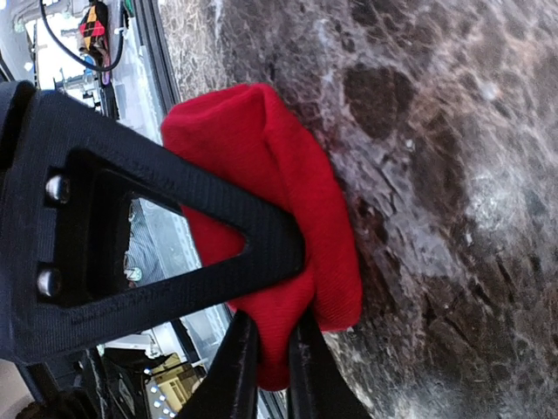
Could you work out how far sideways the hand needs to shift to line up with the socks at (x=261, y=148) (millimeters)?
left: 3
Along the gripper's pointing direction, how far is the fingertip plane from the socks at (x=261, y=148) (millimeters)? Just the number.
18
